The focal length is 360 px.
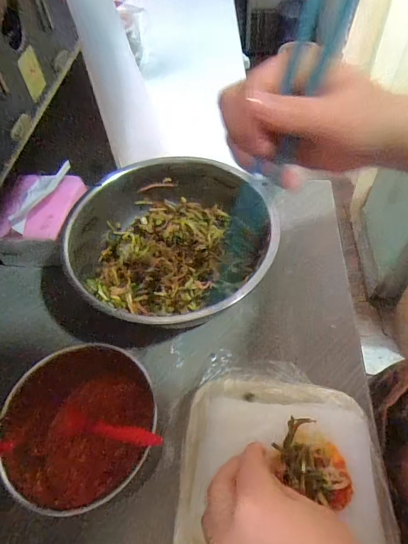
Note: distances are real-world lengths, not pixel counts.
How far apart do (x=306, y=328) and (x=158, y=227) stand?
0.215 metres

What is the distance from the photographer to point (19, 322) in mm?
414

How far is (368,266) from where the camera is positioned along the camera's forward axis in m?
1.367

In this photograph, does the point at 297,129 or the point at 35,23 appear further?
the point at 35,23

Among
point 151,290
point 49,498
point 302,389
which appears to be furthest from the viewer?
point 151,290

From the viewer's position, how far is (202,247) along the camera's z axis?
428 mm

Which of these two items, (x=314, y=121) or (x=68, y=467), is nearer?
(x=314, y=121)

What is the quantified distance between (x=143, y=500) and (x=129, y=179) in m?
0.333

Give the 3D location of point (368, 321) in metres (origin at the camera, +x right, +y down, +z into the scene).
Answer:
(0.642, 0.196, 1.395)

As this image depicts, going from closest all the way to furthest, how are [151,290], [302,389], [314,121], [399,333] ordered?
[314,121]
[302,389]
[151,290]
[399,333]

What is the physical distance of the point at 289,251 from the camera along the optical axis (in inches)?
17.17

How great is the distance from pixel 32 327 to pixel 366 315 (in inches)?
51.48

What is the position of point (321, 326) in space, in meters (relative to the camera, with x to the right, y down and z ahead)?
(0.128, 0.059, 0.388)

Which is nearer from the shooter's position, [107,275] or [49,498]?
[49,498]

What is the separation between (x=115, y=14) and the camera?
708 mm

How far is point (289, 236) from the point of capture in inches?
17.59

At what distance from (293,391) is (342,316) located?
0.382ft

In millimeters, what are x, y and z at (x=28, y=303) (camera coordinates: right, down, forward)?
(-207, 37, 424)

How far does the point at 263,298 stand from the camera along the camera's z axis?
0.406 metres

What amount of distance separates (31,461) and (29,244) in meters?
0.230

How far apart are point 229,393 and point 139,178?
0.892 feet

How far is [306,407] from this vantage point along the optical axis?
11.12 inches

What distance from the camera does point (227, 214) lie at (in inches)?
17.59
